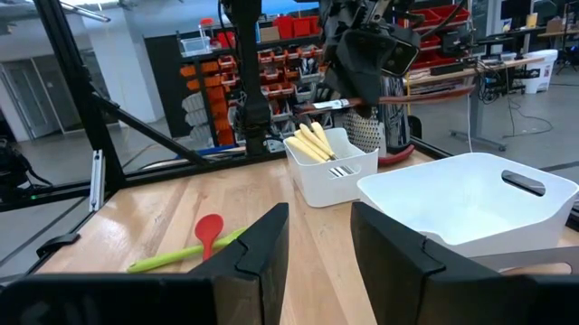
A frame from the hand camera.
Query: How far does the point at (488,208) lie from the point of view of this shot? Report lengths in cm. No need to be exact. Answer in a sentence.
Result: The z-distance from the camera to the point at (488,208) is 41 cm.
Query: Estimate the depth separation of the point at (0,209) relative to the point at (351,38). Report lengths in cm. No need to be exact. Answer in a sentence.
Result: The additional distance from the camera to the point at (0,209), beyond the point at (351,38), is 41 cm.
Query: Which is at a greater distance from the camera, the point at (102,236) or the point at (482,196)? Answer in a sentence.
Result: Between the point at (482,196) and the point at (102,236), the one that lies farther from the camera is the point at (102,236).
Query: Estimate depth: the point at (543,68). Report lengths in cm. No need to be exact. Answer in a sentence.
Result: In camera coordinates, the point at (543,68) has a depth of 383 cm.
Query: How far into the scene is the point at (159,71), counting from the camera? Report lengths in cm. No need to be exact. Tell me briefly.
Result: The scene depth at the point at (159,71) is 415 cm.
